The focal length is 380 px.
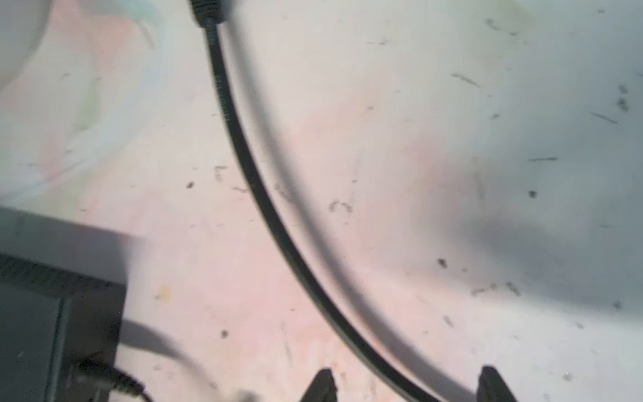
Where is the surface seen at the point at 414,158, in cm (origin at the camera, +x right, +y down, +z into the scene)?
(3.7, -1.6, 14.4)

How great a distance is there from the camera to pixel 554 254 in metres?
0.125

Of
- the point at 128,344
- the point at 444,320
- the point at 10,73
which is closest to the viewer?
the point at 444,320

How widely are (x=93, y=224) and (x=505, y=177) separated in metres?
0.184

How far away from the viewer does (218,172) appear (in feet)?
0.584

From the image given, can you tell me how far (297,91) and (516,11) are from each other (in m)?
0.093

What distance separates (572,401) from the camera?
0.405ft

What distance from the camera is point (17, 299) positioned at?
6.89 inches

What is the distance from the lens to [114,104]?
19.9cm

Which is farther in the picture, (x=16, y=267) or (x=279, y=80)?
(x=16, y=267)

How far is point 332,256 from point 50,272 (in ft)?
0.423

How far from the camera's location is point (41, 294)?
0.564ft

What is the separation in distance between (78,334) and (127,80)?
0.336ft

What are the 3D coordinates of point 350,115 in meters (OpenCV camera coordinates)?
(0.013, -0.032, 0.154)

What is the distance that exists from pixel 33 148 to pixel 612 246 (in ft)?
0.848

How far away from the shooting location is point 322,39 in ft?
0.522

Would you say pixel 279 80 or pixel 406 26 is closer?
pixel 406 26

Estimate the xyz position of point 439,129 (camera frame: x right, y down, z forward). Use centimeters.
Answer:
(4.6, -2.6, 14.0)

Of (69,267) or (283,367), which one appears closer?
(283,367)

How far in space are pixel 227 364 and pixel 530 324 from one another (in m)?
0.122

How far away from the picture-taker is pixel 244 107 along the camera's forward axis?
17.3 centimetres

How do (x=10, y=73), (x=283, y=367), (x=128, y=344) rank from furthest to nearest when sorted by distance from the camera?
(x=10, y=73)
(x=128, y=344)
(x=283, y=367)

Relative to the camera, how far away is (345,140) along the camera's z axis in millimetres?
155
